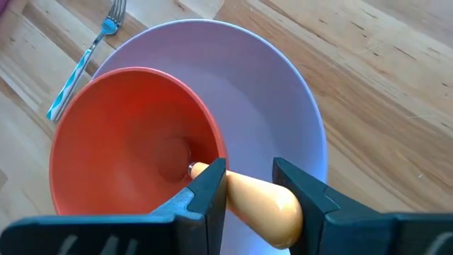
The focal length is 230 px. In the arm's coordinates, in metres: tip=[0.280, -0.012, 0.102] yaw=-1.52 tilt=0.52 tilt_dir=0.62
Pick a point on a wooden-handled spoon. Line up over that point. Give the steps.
Wooden-handled spoon: pixel (263, 202)
Spot straight below the gripper: (252, 167)
Gap right in the picture ~ 0.010 m
Gap up in the picture ~ -0.008 m
Picture right, in the arm's axes = (cos(yaw), sin(yaw)) = (cos(-1.52), sin(-1.52)) = (0.051, -0.999)
Picture up, in the arm's axes = (-sin(yaw), cos(yaw)) = (0.999, 0.051)
Move = gap right * picture right + gap up * picture up = 0.010 * (0.051, -0.999) + (-0.008) * (0.999, 0.051) = (-0.007, -0.010) m
New position = tip + move = (0.280, -0.012) + (-0.007, -0.010) = (0.273, -0.022) m
Distance to move = sqrt((-0.007)**2 + (-0.010)**2) = 0.012 m
Already lined up (within 0.02 m)? 0.012 < 0.02, so yes
